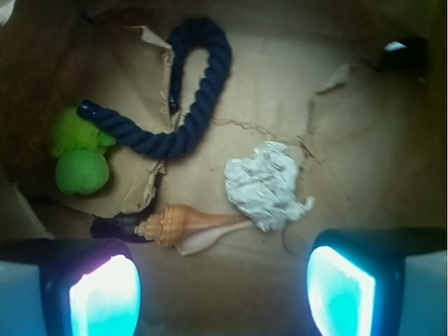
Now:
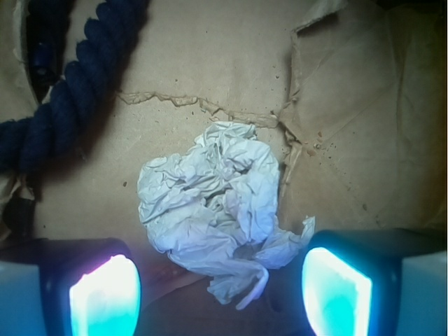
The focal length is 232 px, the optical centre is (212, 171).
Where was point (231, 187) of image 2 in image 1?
[273, 177]
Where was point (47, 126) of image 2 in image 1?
[184, 138]
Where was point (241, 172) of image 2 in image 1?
[278, 170]
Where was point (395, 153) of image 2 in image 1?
[371, 167]
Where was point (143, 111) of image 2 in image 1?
[225, 130]
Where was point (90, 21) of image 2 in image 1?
[202, 79]
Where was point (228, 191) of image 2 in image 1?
[272, 178]
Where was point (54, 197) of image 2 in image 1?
[173, 174]
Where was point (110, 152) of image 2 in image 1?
[205, 152]
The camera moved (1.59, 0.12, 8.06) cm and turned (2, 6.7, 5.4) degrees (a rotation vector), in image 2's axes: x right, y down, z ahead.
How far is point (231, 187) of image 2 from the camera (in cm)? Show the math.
Same point in image 1: (273, 177)
Lens distortion: small
Without the rotation = (273, 177) rotated by (-2, -6.7, -5.4) degrees = (245, 180)
Parallax in x = 245 - 231 = 14 px
Pixels from centre = 245 - 212 = 33 px
Depth = (focal length × move right - pixels from centre × move ahead) / parallax = (232 × 1.59 - 33 × 8.06) / 14 = (368.88 - 265.98) / 14 = 102.9 / 14 = 7.4 cm
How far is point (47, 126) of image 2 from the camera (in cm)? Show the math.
Same point in image 1: (184, 138)
Lens distortion: too large to triangulate
Depth ≈ 7.4 cm
